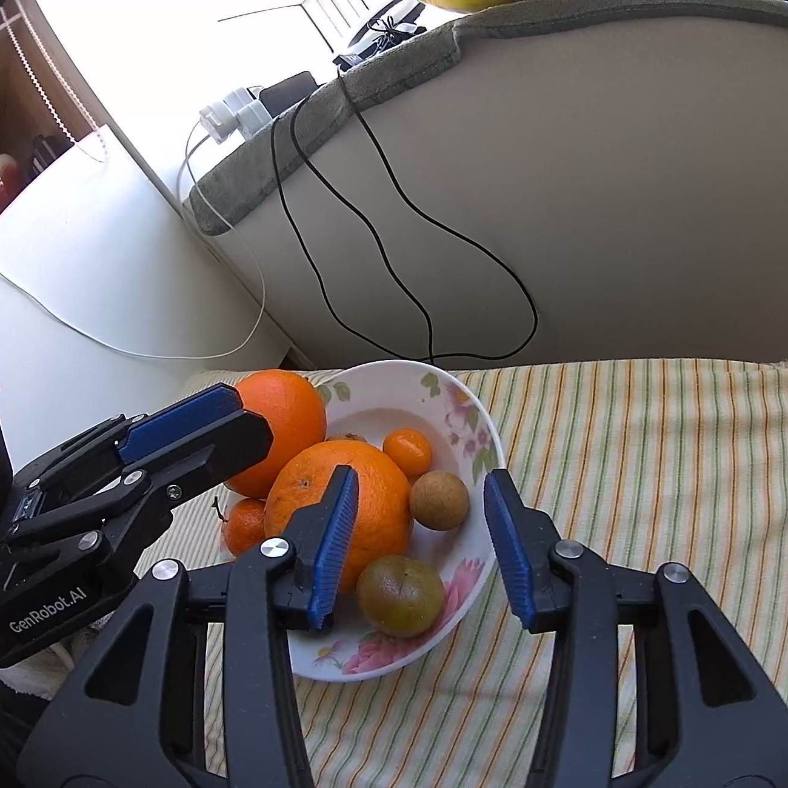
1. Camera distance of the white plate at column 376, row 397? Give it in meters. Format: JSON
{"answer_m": 0.222}
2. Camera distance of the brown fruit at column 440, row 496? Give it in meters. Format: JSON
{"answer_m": 0.145}
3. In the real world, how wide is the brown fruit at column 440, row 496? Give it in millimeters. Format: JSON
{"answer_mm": 24}
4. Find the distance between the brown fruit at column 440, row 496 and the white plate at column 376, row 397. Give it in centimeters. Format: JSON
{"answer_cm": 9.1}
